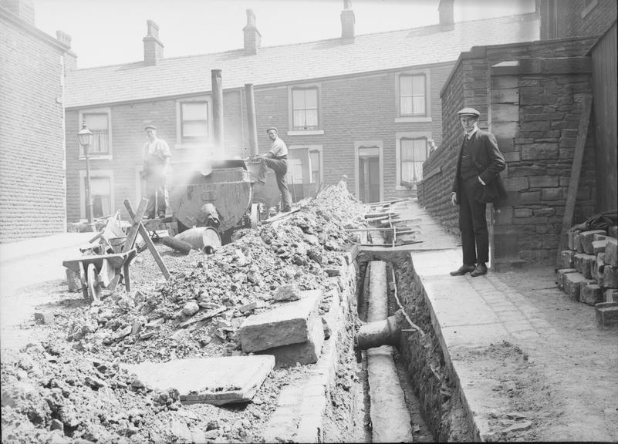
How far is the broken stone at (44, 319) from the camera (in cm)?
639.8
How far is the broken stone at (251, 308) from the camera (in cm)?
477.0
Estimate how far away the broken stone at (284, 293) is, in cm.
477.3
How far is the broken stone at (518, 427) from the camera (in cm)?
273.2
